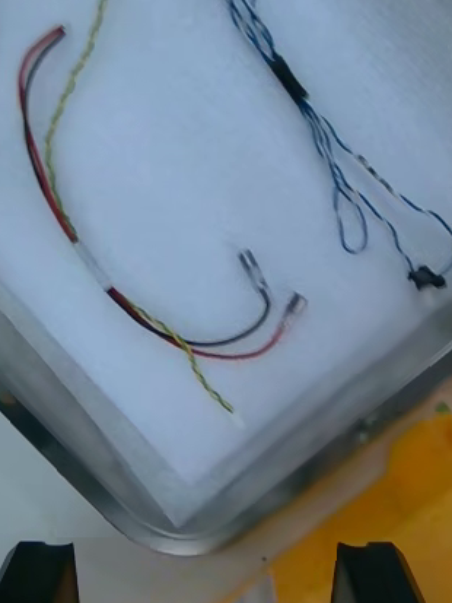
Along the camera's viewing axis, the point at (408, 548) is 0.202 m out.
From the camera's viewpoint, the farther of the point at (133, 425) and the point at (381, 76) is the point at (133, 425).
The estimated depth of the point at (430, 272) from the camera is 0.236 m.
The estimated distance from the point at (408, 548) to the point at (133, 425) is 0.124 m.
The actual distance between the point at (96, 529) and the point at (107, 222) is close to 0.152 m.
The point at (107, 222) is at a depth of 0.244 m.
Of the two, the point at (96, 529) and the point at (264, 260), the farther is the point at (96, 529).
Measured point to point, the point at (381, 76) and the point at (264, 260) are 0.086 m apart.
